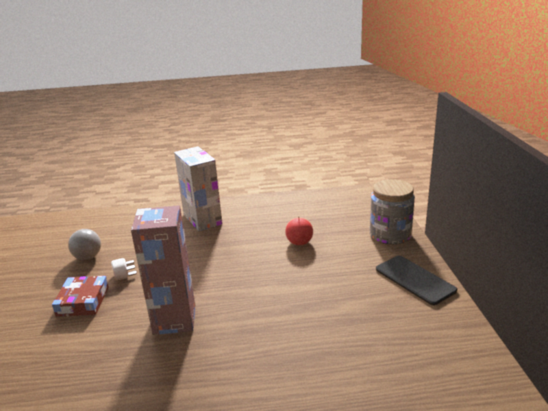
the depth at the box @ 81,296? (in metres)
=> 0.916 metres
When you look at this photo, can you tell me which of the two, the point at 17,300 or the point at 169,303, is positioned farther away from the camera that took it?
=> The point at 17,300
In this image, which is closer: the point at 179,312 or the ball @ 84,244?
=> The point at 179,312
